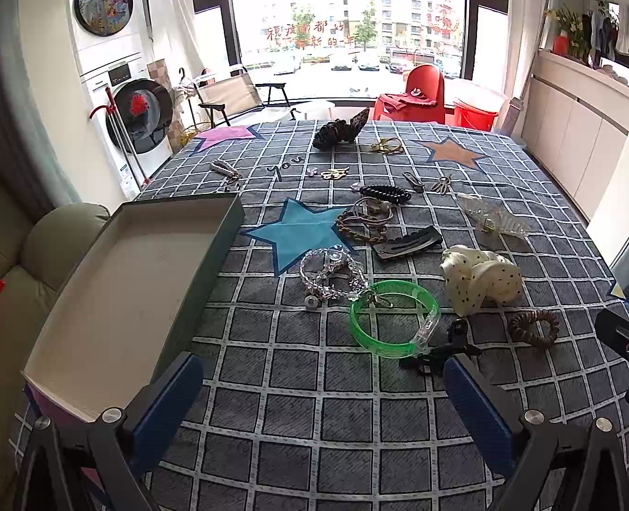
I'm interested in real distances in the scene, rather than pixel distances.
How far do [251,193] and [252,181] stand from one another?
0.039 m

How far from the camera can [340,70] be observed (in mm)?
1844

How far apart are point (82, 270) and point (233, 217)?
0.749 ft

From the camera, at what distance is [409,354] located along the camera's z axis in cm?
19.9

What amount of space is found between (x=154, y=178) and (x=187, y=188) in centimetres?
12.4

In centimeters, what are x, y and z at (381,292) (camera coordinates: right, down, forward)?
(6.2, 3.4, 26.0)

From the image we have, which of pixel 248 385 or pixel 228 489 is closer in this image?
pixel 228 489

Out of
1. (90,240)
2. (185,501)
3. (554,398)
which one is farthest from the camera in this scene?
(90,240)

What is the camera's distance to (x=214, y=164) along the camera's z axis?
487 mm

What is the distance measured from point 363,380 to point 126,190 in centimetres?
147.9

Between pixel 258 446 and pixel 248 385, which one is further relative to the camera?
pixel 248 385

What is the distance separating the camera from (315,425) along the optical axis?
0.181 m

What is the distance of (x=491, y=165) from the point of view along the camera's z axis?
43.6cm

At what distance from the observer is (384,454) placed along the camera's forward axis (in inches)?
6.30

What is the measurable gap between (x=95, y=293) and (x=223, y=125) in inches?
56.44

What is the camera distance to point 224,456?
165mm

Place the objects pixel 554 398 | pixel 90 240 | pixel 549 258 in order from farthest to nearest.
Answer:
pixel 90 240
pixel 549 258
pixel 554 398

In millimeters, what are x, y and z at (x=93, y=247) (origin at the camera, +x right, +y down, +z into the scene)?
(-308, -16, 316)

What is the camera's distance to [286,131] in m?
0.575

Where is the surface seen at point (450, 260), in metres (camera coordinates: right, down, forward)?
(0.118, 0.003, 0.230)

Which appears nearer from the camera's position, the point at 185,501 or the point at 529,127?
the point at 185,501

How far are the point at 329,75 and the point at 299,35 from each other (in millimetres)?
403

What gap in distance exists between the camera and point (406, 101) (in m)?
1.485
